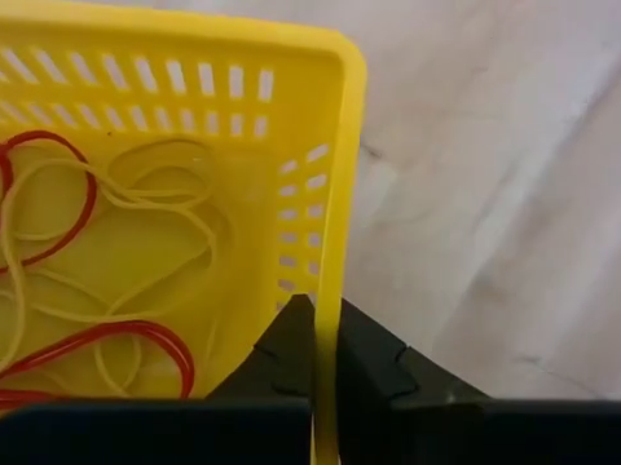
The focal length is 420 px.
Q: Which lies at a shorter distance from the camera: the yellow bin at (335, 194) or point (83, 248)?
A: The yellow bin at (335, 194) is closest.
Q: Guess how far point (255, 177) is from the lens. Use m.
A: I'd estimate 0.138 m.
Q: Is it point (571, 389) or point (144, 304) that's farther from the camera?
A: The farther one is point (571, 389).
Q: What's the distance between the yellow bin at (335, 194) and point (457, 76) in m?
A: Close to 0.104 m.
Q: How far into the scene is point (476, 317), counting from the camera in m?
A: It's roughly 0.165 m from the lens.
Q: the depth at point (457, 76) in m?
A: Approximately 0.161 m.
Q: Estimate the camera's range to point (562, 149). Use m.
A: That's 0.172 m.
